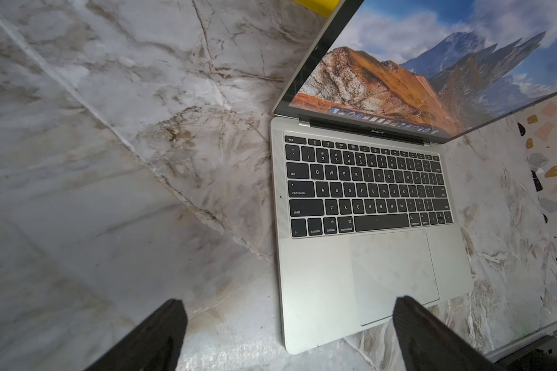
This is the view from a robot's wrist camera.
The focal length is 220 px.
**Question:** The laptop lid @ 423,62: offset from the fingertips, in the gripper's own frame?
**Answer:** 111 millimeters to the right, 94 millimeters up and 143 millimeters forward

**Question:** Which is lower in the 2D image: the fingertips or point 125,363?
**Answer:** Point 125,363

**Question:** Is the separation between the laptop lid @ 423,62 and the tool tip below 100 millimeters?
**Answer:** No

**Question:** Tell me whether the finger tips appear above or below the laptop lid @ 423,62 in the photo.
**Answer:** Below

